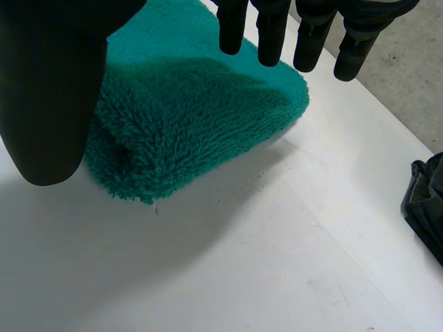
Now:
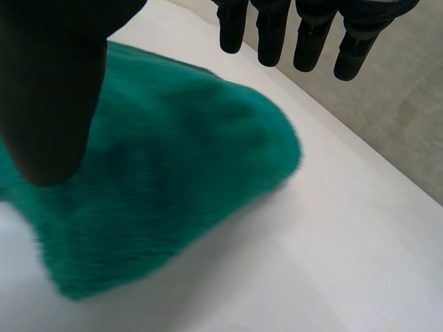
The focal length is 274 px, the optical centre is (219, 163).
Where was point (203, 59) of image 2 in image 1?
out of view
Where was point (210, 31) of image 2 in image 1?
out of view
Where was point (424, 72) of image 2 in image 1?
out of view
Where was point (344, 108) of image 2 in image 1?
out of view
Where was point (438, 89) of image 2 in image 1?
out of view
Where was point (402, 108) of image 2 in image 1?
out of view
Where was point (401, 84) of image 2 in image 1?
out of view
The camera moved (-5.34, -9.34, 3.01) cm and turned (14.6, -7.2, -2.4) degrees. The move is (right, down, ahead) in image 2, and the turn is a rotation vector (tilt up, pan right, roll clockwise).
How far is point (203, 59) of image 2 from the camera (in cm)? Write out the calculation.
Same point in image 1: out of view, so can't triangulate
Depth ≈ 47.7 cm
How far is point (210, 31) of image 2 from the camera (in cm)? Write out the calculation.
Same point in image 1: out of view, so can't triangulate
Depth ≈ 73.6 cm
